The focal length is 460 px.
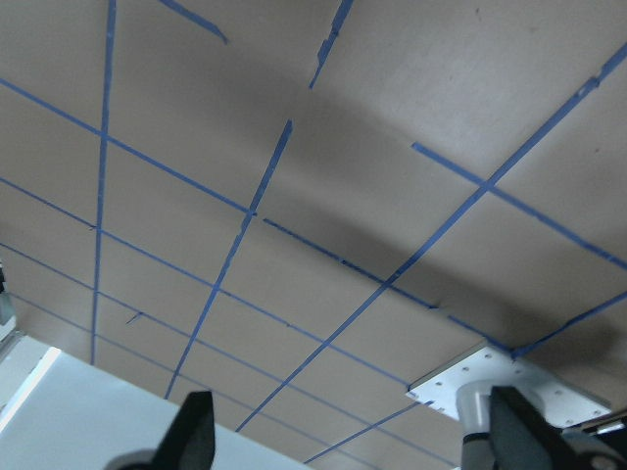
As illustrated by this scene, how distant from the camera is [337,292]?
0.769m

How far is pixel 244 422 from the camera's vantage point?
132.8 cm

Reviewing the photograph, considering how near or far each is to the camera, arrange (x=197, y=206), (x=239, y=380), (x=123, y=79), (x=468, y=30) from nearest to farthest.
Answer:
(x=468, y=30) → (x=123, y=79) → (x=197, y=206) → (x=239, y=380)

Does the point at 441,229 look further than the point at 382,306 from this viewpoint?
No

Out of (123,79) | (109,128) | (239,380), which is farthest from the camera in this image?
(239,380)

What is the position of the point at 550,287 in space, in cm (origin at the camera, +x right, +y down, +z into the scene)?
(32.2, 7.2, 62.5)

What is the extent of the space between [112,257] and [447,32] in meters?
0.741

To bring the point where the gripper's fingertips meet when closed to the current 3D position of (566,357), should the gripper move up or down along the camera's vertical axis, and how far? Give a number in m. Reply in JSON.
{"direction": "down", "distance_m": 0.136}

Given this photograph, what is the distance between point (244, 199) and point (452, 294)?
34.4 centimetres

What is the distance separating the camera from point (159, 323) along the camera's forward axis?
1.046 m

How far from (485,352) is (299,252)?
34.9 centimetres

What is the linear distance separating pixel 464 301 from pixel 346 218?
0.227m

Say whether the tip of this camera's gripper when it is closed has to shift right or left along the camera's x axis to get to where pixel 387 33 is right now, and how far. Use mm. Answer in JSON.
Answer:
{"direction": "right", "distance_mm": 60}

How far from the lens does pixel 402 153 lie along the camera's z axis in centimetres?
54.4

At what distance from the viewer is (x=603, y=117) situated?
44.8 centimetres

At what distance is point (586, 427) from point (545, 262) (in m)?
0.435

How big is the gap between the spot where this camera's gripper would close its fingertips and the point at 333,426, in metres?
1.097

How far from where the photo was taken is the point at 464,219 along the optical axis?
0.586 meters

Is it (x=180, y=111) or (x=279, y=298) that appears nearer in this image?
(x=180, y=111)

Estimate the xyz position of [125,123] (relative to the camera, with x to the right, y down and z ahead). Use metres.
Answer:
(-0.266, -0.156, 0.640)

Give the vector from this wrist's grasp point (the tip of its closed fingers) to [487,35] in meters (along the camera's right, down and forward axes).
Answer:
(0.150, -0.246, 0.268)

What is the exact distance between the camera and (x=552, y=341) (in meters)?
0.698

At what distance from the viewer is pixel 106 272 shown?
951mm

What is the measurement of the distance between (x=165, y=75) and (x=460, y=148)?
368 mm

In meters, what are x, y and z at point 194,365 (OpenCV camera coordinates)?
(-0.307, 0.331, 1.155)

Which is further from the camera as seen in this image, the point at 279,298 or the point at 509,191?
the point at 279,298

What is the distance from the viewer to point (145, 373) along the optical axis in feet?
4.228
